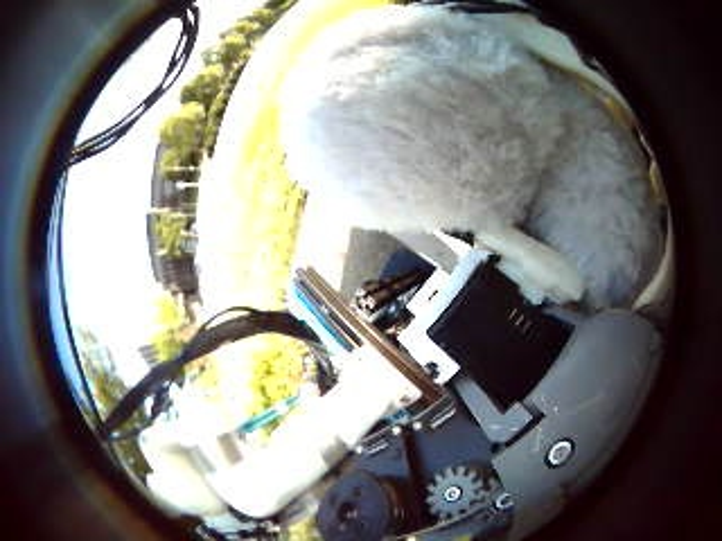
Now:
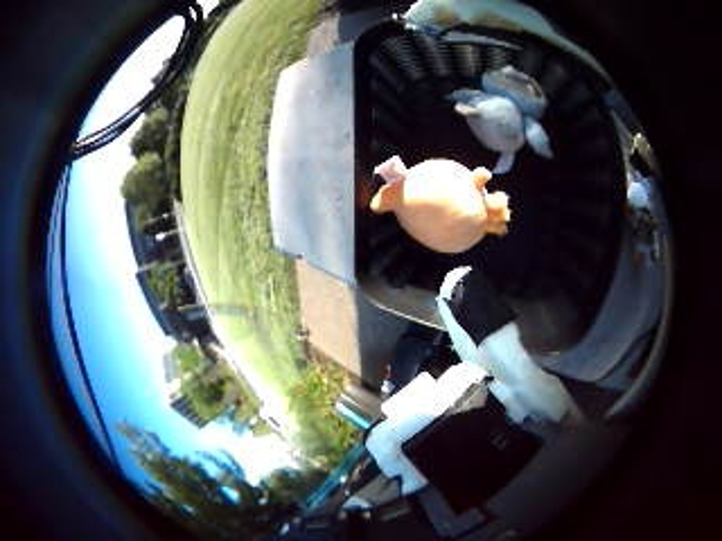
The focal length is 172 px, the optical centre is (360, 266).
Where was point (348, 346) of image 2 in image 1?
hidden
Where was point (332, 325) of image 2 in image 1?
hidden
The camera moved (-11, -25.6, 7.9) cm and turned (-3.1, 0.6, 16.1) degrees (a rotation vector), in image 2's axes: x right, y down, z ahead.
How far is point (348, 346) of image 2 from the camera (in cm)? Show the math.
Match in image 1: hidden, so can't triangulate
Depth by eye ≈ 157.4 cm
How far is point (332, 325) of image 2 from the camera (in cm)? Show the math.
Match in image 1: hidden, so can't triangulate
Depth by eye ≈ 157.7 cm
